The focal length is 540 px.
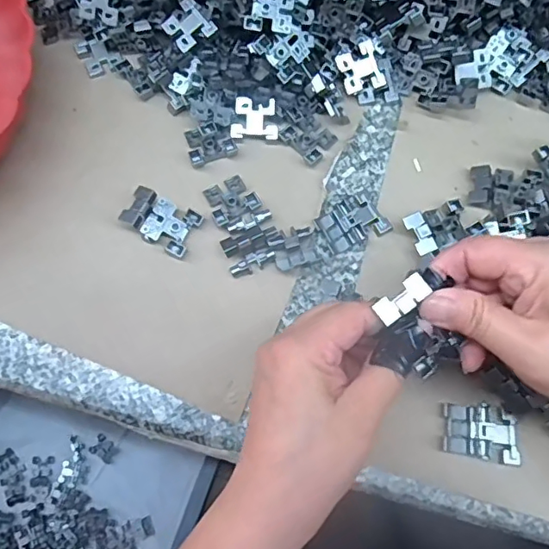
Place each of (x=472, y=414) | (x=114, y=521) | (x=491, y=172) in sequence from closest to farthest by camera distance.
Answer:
(x=472, y=414) → (x=491, y=172) → (x=114, y=521)

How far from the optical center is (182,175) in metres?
0.370

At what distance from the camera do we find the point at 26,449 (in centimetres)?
92.8

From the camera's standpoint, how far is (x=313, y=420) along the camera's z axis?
0.761 ft

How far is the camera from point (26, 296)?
1.124 feet

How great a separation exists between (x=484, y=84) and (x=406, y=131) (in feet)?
0.218

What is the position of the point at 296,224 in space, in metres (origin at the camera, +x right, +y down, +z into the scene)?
(0.014, -0.033, 0.353)

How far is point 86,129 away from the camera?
1.247 feet

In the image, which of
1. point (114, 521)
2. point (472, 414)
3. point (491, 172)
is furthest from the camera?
point (114, 521)

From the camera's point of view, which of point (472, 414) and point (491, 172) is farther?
point (491, 172)

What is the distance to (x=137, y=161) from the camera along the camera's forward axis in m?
0.374

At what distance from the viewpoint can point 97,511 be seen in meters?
0.897

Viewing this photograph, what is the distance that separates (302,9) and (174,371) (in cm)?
25.4

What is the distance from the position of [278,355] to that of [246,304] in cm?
10.8

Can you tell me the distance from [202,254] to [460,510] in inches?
8.52

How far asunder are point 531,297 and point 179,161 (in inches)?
9.42

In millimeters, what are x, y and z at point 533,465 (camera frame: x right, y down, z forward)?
(150, 110, 315)

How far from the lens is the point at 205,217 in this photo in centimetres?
35.9

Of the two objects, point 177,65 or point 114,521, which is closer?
point 177,65

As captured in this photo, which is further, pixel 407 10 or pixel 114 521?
pixel 114 521

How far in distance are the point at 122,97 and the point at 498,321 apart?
0.960 ft

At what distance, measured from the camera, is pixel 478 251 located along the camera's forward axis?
0.256 meters

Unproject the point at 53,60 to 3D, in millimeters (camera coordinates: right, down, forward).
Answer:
(-163, -157, 394)
